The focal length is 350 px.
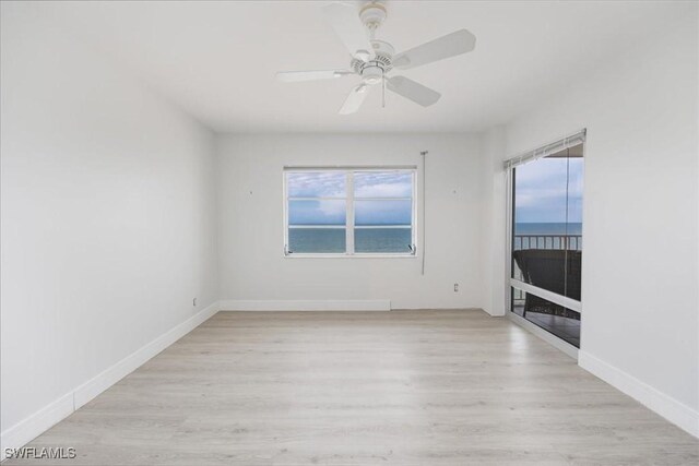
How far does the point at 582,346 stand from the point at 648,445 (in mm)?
1159

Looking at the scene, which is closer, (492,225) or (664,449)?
(664,449)

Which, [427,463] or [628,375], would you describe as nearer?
[427,463]

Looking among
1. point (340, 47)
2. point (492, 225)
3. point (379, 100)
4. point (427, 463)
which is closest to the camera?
point (427, 463)

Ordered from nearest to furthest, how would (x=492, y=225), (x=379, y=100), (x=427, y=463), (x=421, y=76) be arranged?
(x=427, y=463)
(x=421, y=76)
(x=379, y=100)
(x=492, y=225)

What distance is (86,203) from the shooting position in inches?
95.7

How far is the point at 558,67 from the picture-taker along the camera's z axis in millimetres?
2797

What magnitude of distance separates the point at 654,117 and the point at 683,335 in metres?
1.39

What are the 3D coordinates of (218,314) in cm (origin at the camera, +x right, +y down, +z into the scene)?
(-176, 111, 475)

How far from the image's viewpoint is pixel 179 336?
12.4ft

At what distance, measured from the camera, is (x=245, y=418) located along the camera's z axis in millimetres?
2219

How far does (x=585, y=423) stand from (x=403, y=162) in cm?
358

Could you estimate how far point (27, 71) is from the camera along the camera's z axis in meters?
1.98

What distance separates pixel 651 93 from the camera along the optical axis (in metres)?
2.33

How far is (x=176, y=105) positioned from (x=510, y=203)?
161 inches

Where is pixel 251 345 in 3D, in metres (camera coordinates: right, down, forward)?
(-0.99, 1.14, 3.57)

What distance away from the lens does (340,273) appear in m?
4.98

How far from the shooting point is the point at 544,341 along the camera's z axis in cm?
366

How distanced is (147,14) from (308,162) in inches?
114

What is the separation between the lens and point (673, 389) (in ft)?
7.14

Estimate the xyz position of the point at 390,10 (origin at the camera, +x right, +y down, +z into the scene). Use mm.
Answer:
(241, -1310, 2064)

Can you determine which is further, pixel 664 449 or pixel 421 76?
pixel 421 76

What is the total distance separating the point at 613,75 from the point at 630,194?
3.04 ft
